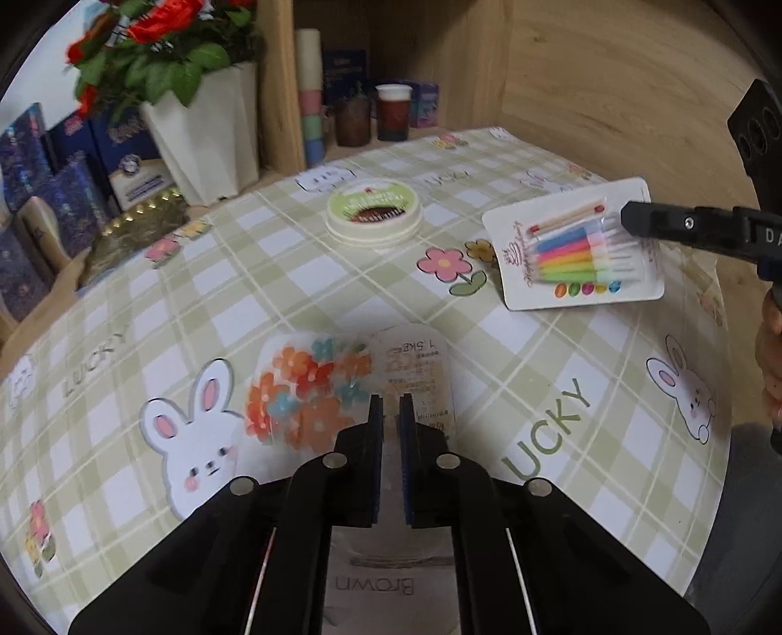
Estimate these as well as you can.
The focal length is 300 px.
How wide do my fingers need to spread to hold the green lid @ (374, 213), in cm?
About 7.9 centimeters across.
What distance separates the checked tablecloth @ (245, 274) from the green lid @ (374, 213), in cm?
It comes to 11.5 centimeters.
What distance is the checked tablecloth @ (245, 274) from the camera at, in cm?
Estimated at 21.6 centimeters.
